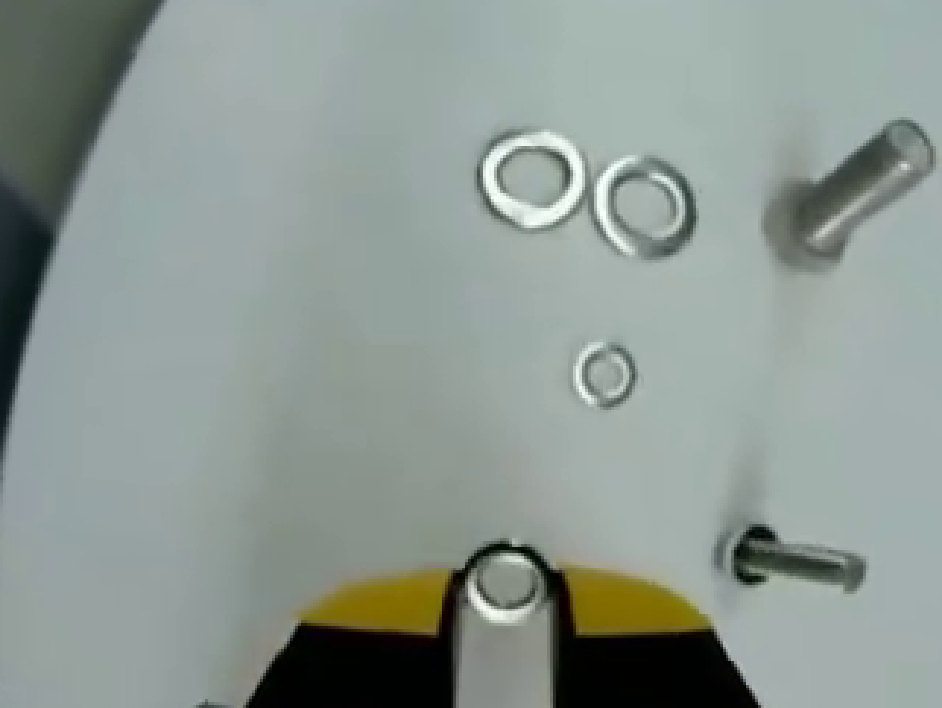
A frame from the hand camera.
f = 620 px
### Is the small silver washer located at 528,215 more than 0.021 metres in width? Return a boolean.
true

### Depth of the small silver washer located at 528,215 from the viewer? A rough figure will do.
approximately 19 centimetres

